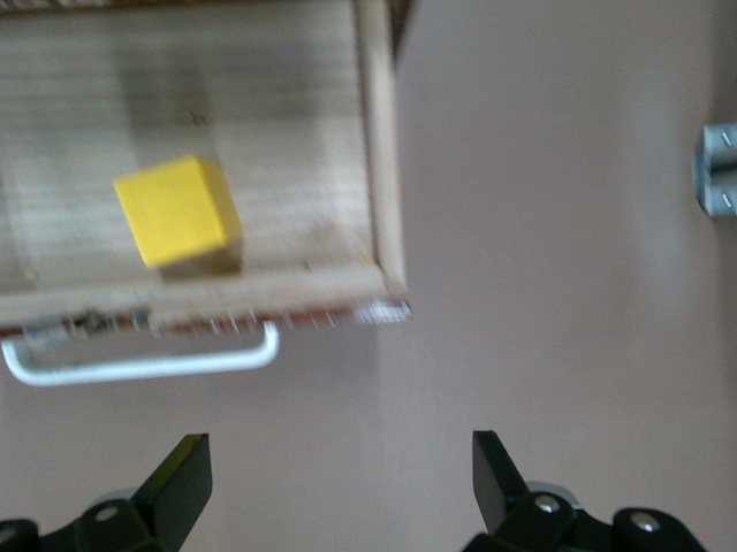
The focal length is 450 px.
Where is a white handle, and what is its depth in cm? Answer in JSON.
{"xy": [139, 368], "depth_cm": 27.5}
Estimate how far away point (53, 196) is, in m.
0.283
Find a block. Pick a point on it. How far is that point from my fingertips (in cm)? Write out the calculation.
Where the fingertips would meet: at (342, 439), depth: about 16.4 cm
Block: at (179, 212), depth: about 24.2 cm
Ahead = object depth - fingertip depth = 24.2 - 16.4 = 7.8 cm
Right of the fingertips: about -9.4 cm
Down from the fingertips: about -9.6 cm
Distance = sqrt(ahead^2 + right^2 + down^2) = sqrt(7.8^2 + (-9.4)^2 + (-9.6)^2) = 15.5 cm
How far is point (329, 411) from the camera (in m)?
0.432
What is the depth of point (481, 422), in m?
0.442
